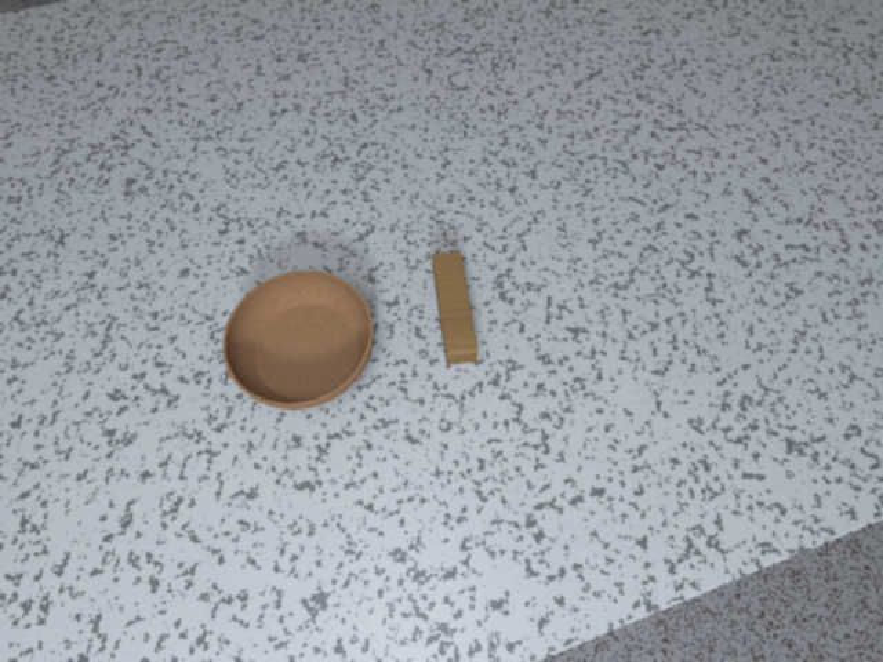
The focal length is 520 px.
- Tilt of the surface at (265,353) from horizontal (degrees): 0
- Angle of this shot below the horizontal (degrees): 65
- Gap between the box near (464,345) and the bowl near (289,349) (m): 0.042
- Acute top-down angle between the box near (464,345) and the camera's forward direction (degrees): 7
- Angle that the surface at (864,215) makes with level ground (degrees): 0
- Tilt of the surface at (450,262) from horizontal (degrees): 0
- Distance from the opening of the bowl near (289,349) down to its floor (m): 0.022
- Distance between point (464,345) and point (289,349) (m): 0.109
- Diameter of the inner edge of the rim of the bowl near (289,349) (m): 0.084
